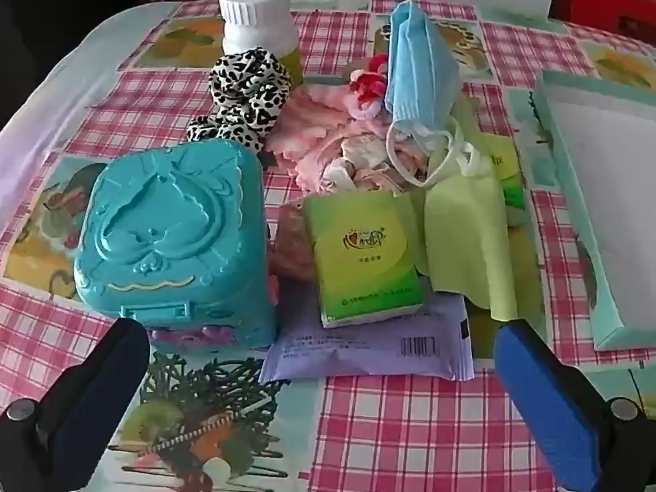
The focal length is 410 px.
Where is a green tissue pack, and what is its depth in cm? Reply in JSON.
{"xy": [365, 257], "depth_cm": 18.9}
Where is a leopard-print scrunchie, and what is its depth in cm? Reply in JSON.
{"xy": [248, 94], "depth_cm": 27.4}
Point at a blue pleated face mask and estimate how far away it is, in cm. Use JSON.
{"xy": [418, 67], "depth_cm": 22.6}
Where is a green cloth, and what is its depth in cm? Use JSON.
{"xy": [468, 227], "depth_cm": 20.9}
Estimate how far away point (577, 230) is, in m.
0.217
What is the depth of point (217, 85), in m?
0.276
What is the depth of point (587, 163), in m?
0.264
